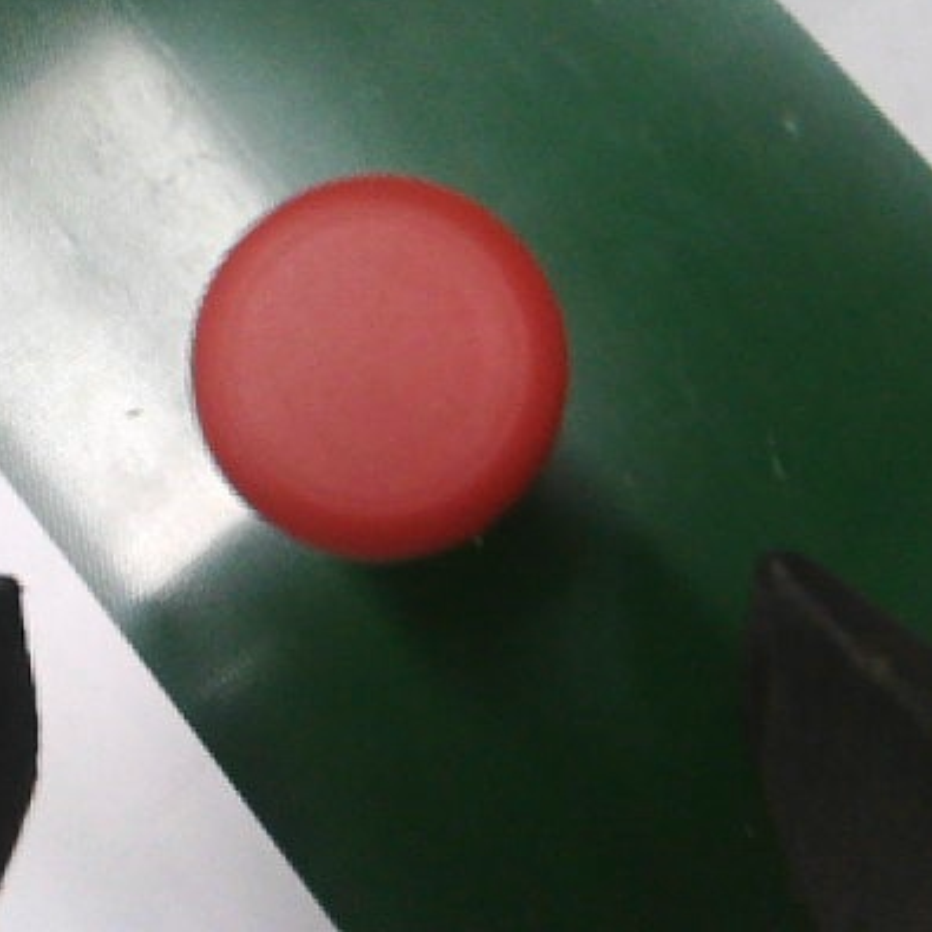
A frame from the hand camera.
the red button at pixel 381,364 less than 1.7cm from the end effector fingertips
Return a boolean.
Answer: False
